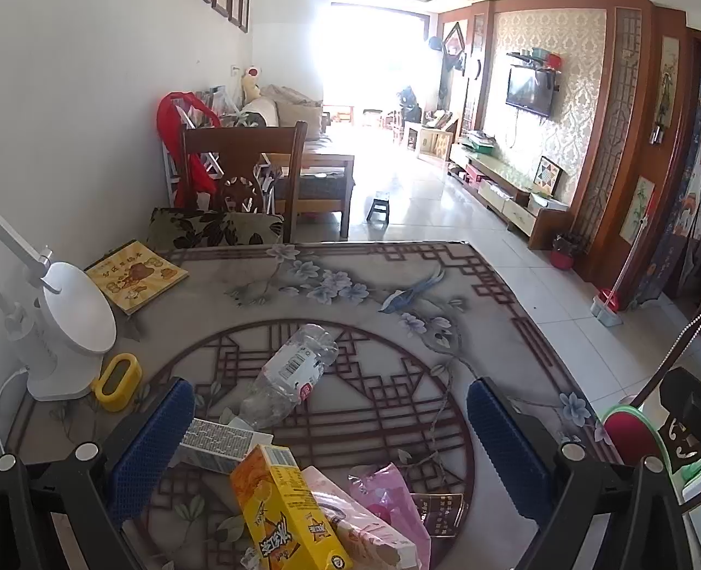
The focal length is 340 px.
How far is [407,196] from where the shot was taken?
10.157 feet

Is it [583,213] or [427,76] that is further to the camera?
[427,76]

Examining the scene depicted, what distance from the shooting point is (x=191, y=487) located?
28.5 centimetres

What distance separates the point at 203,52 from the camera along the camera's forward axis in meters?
1.28

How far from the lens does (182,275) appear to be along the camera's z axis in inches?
22.79

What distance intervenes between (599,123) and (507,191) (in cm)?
112.2

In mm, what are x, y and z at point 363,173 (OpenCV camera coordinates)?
(148, -1217, 3529)

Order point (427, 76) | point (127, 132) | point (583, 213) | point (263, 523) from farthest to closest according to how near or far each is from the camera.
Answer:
point (427, 76)
point (583, 213)
point (127, 132)
point (263, 523)

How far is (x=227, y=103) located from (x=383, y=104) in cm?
379.0

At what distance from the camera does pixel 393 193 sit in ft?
10.24

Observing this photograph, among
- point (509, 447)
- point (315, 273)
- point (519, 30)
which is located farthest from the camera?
point (519, 30)

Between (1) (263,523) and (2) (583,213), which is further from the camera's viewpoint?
(2) (583,213)

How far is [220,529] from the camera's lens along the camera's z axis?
0.832 feet

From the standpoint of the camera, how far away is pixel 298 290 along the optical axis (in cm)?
58.5

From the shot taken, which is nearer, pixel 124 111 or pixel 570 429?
pixel 570 429

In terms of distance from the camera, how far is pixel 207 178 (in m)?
1.00

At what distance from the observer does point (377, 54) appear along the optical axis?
13.818 feet

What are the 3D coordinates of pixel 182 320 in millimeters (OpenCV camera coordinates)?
(-271, 58, 493)

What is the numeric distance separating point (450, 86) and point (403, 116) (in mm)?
866

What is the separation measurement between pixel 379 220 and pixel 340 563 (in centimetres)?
251.3

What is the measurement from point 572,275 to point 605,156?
3.179ft

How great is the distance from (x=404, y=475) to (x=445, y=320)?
0.29 meters

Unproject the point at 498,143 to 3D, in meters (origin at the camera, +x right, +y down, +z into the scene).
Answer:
(1.696, -1.603, 3.319)
